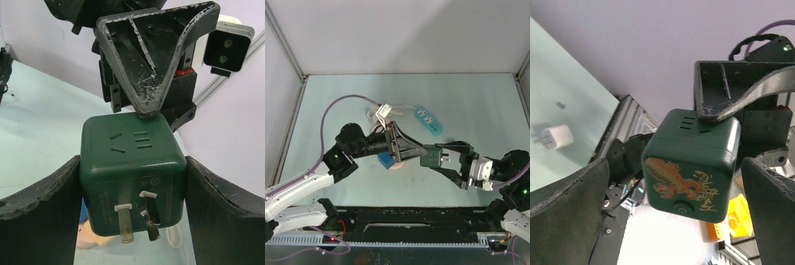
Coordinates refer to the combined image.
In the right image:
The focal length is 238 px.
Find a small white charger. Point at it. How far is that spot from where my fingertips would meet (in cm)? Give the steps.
Where the fingertips would meet: pixel (674, 161), depth ≈ 14.9 cm
Small white charger: pixel (555, 137), depth ≈ 45.3 cm
Forward = object depth − fingertip depth = 45.3 − 14.9 = 30.4 cm
Right of the fingertips ≈ -23.3 cm
Down from the fingertips ≈ -0.9 cm
Total distance = √(forward² + right² + down²) = √(30.4² + (-23.3)² + (-0.9)²) = 38.3 cm
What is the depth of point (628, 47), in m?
0.69
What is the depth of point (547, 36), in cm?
60.4
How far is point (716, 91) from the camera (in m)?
0.19
